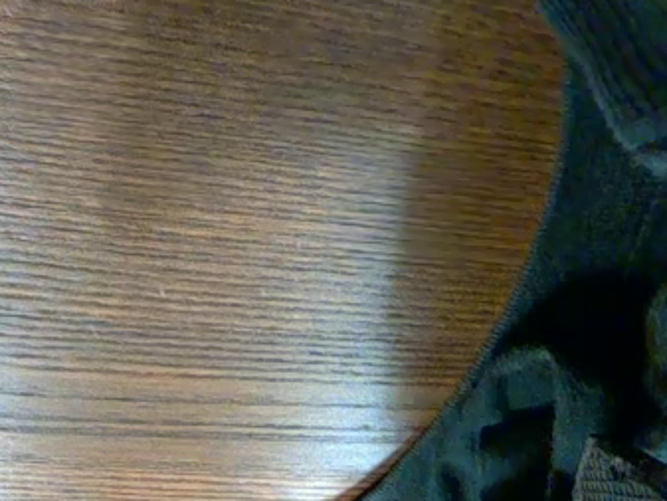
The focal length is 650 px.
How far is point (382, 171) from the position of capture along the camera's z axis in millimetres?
116

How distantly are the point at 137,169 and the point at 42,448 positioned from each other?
75 mm

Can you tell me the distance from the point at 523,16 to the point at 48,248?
0.295ft

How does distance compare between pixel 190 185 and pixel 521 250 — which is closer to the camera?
pixel 190 185

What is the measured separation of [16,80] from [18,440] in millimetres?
84

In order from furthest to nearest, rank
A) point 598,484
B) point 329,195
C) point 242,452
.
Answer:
1. point 242,452
2. point 329,195
3. point 598,484

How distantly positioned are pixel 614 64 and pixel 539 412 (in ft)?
0.253

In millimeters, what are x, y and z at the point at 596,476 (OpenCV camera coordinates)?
(37, 32, 95)

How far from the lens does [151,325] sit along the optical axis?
0.126 meters

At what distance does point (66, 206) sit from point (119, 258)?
0.045 feet

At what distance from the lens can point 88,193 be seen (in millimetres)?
108

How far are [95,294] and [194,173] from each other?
0.106ft

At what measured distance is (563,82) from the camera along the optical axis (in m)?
0.112

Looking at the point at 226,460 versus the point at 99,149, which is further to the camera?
the point at 226,460

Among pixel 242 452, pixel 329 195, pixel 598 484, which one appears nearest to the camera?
pixel 598 484

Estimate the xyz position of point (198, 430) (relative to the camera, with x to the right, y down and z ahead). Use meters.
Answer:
(-0.031, 0.041, 0.145)

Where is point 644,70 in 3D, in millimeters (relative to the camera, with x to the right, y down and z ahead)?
(47, -28, 103)

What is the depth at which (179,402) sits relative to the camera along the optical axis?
0.139 metres

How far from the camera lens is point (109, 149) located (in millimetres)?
104

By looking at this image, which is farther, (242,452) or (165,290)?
(242,452)

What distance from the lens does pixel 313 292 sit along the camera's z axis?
12.8 centimetres

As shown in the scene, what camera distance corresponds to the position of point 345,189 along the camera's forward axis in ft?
0.382

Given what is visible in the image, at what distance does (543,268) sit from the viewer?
0.132 meters
